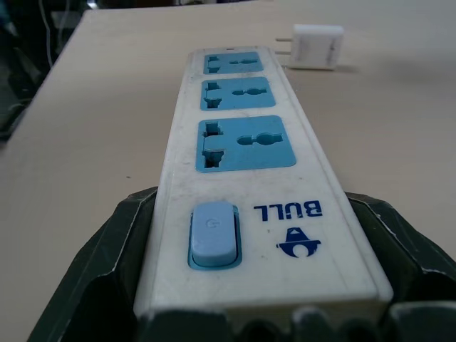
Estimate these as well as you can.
If the camera were focused on the power strip, would switching to the white charger mean focusing farther away?
=> yes
Suppose both were swapped for identical balls at the same spots. Which ball would appear larger, the power strip or the white charger?
=> the power strip
To slide the white charger to the nearest side edge of the photo, which way should it move, left or right?
=> right
Working up from the photo's lower edge, would the white charger be met sooner than the power strip?
=> no
